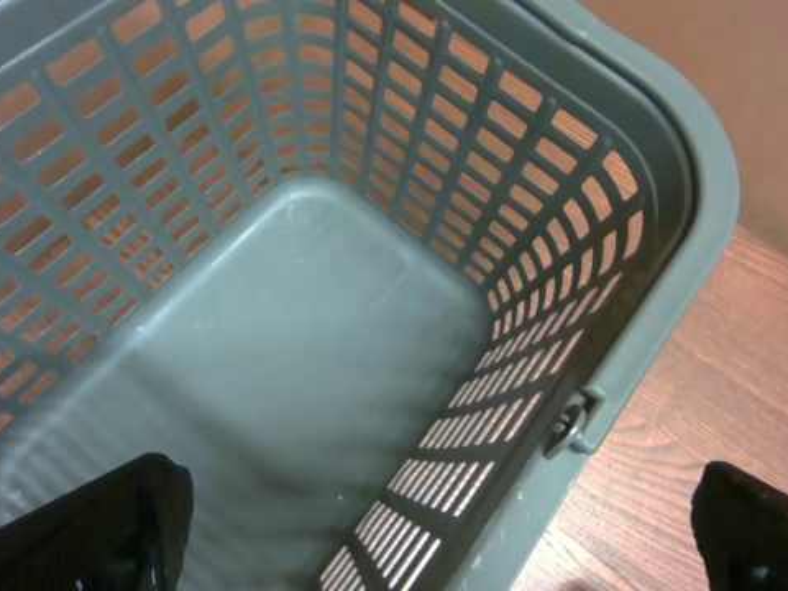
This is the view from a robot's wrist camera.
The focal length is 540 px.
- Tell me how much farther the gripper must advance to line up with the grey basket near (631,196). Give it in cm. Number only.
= 19.5
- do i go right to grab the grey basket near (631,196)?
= yes
